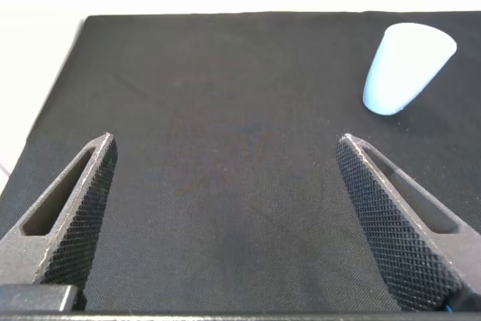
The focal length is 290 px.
width across the blue cup seen at <405, 64> (millimetres) ... 75
the blue cup seen at <405, 64> distance from lens (millimetres) ... 342
